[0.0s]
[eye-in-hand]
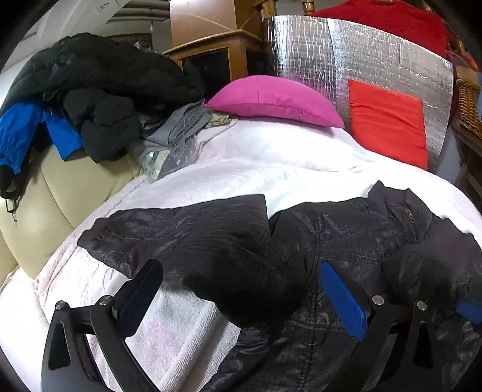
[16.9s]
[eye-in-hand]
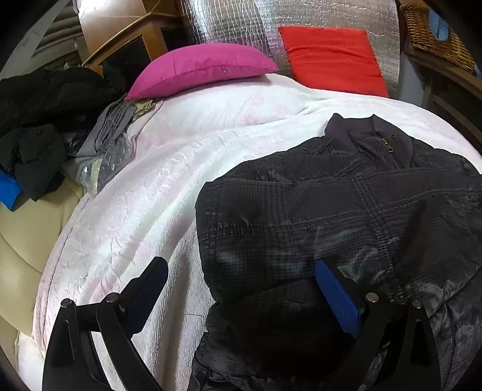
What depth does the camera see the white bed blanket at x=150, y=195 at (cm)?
Approximately 27.0 centimetres.
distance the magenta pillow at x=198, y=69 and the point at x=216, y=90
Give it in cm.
Approximately 7.4 centimetres.
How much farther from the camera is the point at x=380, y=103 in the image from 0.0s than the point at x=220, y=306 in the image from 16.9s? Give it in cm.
41.9 centimetres.
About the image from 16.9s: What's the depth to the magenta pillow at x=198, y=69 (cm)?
Approximately 33.6 centimetres.
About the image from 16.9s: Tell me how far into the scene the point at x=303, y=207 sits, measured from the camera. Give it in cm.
Approximately 14.7 centimetres.
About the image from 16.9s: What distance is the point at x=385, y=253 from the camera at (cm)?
Approximately 9.3 centimetres.
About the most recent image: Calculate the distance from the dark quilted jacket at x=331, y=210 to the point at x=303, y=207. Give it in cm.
Approximately 2.4 centimetres.
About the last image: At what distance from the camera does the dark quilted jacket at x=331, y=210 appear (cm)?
Approximately 13.5 centimetres.
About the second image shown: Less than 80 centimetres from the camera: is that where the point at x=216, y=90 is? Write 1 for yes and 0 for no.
1
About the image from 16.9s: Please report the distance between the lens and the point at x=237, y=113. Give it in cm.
Approximately 38.8 centimetres.
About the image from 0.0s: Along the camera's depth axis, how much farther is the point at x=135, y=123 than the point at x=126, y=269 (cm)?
Approximately 18.6 centimetres.
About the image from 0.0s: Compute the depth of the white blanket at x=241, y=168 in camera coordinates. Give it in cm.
Approximately 46.1 centimetres.
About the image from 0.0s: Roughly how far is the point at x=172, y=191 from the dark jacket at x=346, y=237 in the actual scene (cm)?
Approximately 36.3 centimetres.
